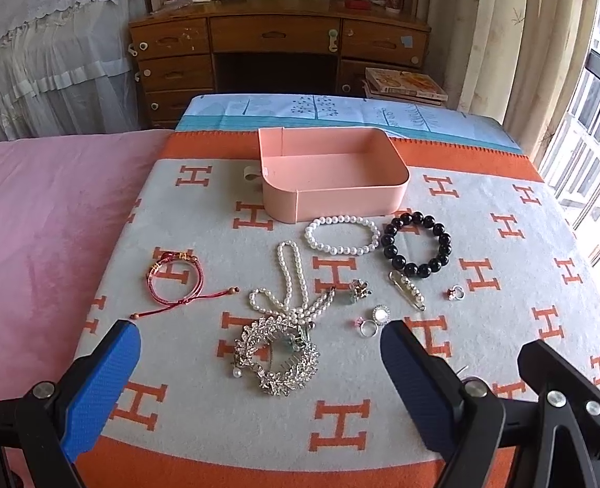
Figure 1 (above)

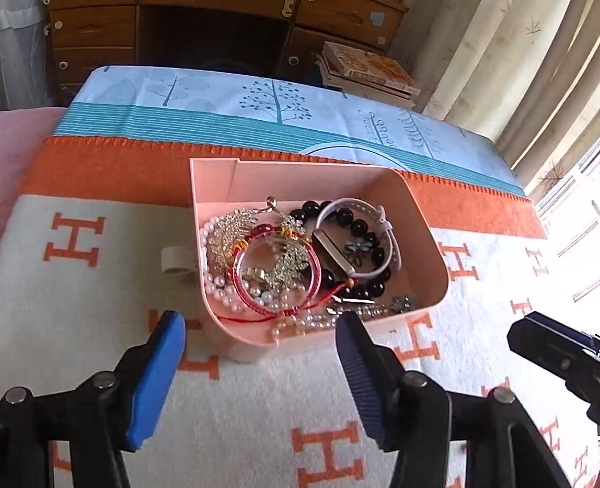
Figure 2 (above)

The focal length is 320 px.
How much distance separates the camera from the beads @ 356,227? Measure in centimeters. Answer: 26.7 centimeters
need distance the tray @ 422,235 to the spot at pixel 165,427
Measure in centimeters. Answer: 23.1 centimeters
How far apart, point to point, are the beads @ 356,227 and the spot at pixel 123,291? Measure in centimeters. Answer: 18.8 centimeters
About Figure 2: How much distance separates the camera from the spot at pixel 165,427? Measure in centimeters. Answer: 15.8 centimeters
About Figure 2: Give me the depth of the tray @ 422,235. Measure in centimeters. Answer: 24.9 centimeters
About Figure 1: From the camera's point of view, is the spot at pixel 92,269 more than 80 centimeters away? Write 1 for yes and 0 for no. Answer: 0
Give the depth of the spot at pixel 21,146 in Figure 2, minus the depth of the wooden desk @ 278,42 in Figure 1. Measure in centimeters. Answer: -68.2 centimeters
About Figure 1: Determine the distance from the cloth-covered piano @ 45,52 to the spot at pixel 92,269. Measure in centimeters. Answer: 122.8 centimeters
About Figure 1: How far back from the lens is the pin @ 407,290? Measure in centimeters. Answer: 31.8 centimeters
